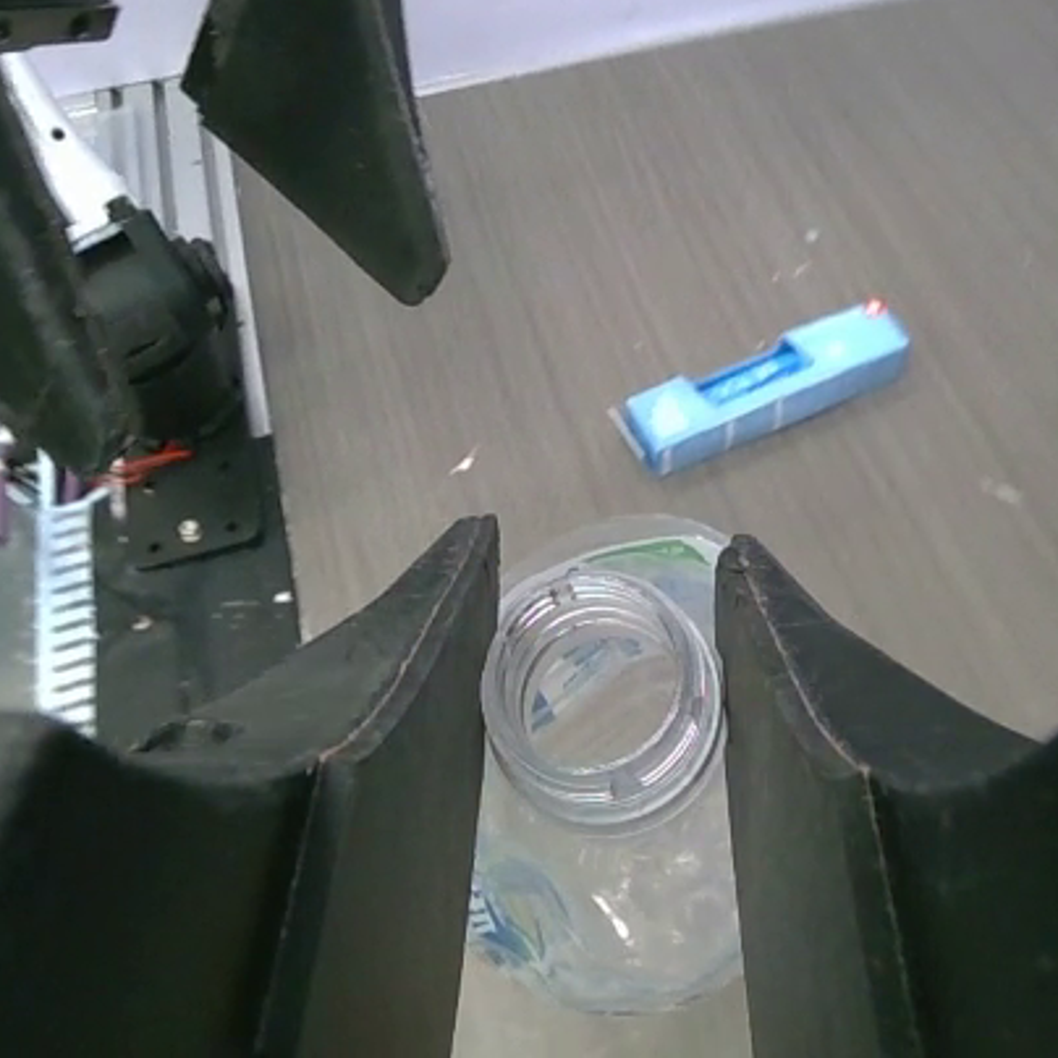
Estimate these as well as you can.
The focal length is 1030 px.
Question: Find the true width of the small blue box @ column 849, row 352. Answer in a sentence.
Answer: Side to side, the width of the small blue box @ column 849, row 352 is about 1.7in.

